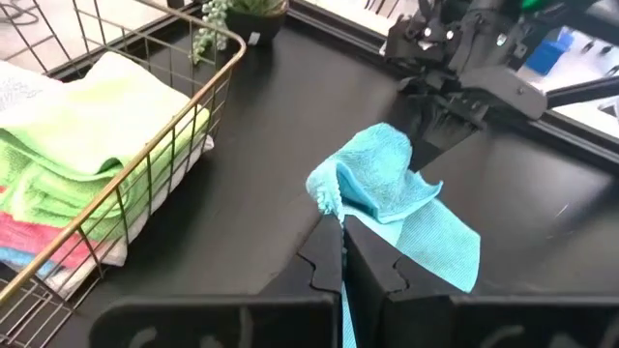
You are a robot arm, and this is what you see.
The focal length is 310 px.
1. distance from camera to the spot at <319, 122>?
40.9 cm
2. Please tell me whether the spot at <262, 164> or the spot at <515, 126> is farther from the camera.
the spot at <515, 126>
3. Which is closest to the camera between the spot at <535, 282> and the spot at <288, 85>?
the spot at <535, 282>
4. Which one's nearer, the spot at <510, 78> or the spot at <577, 106>?
the spot at <510, 78>
